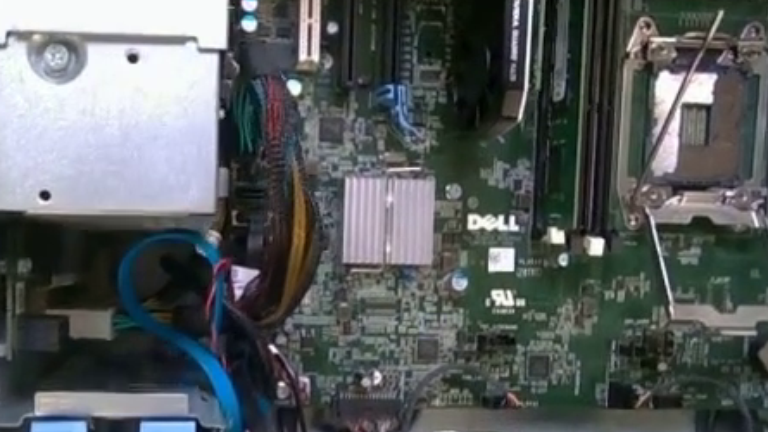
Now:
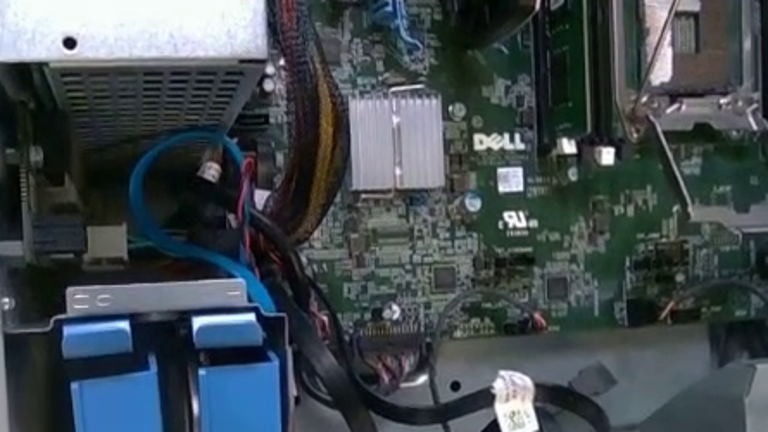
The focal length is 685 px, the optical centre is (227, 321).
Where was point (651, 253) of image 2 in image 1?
[638, 338]
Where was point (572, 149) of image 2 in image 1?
[559, 239]
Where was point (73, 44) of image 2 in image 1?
[48, 196]
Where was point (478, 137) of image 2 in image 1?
[473, 217]
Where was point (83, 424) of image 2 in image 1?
out of view
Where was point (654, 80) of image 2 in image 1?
[657, 170]
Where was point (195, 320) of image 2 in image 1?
[143, 426]
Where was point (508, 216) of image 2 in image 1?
[496, 294]
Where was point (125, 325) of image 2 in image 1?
[82, 428]
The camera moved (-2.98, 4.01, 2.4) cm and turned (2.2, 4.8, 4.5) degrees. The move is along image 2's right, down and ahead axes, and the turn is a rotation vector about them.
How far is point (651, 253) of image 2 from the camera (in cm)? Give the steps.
Match in image 1: (638, 338)
Lens distortion: small
Without the rotation = (638, 338) rotated by (-2.2, -4.8, -4.5) degrees = (565, 334)
Disparity in x = 565 - 651 = -86 px
Pixels from centre = 565 - 227 = 338 px
Depth = (focal length * move right - pixels from centre * move ahead) / disparity = (685 * (-2.98) - 338 * 2.4) / (-86) = (-2041.3 - 811.2) / (-86) = -2852.5 / (-86) = 33.2 cm
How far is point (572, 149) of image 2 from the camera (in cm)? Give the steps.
Match in image 1: (559, 239)
Lens distortion: small
Without the rotation = (559, 239) rotated by (-2.2, -4.8, -4.5) degrees = (483, 245)
Disparity in y = 245 - 149 = 96 px
Pixels from centre = 245 - 321 = -76 px
Depth = (focal length * move down - pixels from centre * move ahead) / disparity = (685 * 4.01 - (-76) * 2.4) / 96 = (2746.85 - (-182.4)) / 96 = 2929.25 / 96 = 30.5 cm
